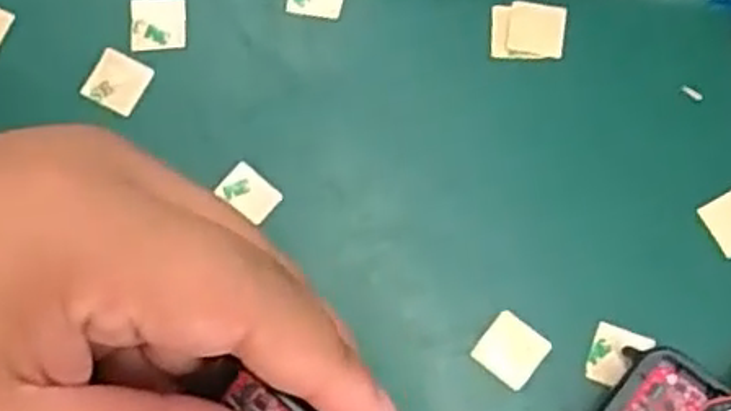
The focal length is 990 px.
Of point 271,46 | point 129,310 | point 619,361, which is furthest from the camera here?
point 271,46

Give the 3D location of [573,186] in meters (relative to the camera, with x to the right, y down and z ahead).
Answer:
(0.056, -0.005, 0.266)

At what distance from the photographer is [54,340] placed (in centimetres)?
18.6

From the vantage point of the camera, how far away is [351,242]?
26.2cm

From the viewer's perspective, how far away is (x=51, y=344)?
0.612ft

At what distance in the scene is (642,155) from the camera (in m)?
0.266

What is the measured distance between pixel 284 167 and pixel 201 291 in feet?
0.289

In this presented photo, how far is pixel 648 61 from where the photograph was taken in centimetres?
27.0

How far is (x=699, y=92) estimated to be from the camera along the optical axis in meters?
0.268

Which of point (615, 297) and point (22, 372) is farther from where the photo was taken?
point (615, 297)

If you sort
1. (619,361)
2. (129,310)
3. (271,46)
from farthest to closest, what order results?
(271,46) → (619,361) → (129,310)

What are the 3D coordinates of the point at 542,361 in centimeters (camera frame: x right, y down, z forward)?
(4.6, 4.0, 25.4)

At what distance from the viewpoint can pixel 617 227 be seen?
0.862 feet

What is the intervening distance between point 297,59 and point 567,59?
0.075m

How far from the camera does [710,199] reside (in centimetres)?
26.3

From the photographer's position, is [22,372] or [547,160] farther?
[547,160]

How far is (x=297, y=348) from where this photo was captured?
19.8 centimetres

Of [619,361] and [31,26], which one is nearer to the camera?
[619,361]

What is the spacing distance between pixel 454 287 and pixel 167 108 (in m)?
0.093

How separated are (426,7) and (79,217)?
129 millimetres

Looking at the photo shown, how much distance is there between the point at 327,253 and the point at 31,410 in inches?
3.66

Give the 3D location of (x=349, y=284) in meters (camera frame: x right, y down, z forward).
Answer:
(-0.004, 0.021, 0.260)

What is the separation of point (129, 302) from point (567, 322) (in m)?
0.122
